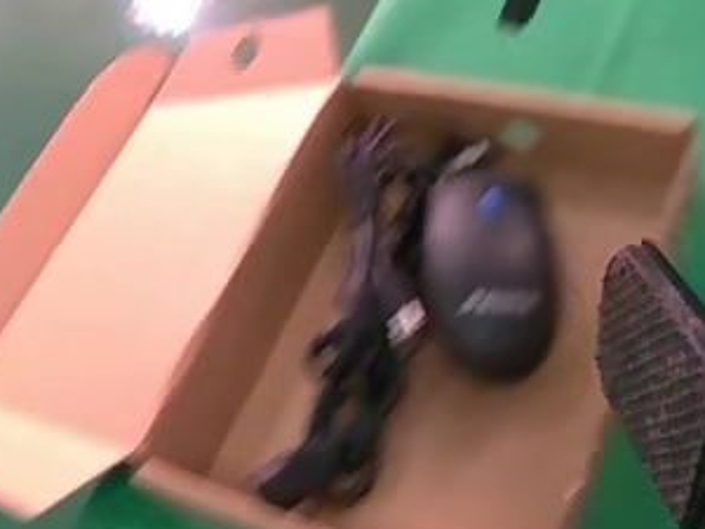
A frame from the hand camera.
> If a curtain were drawn across the photo starting from the left edge, would the black mouse be hidden before the centre is?
No
> If the camera rolled a full turn around its lens axis, which side of the image would the black mouse be on, right or left?
Right
> Turn this picture through a full turn: is the box at x=144, y=295 then on the left or right of it?
Left
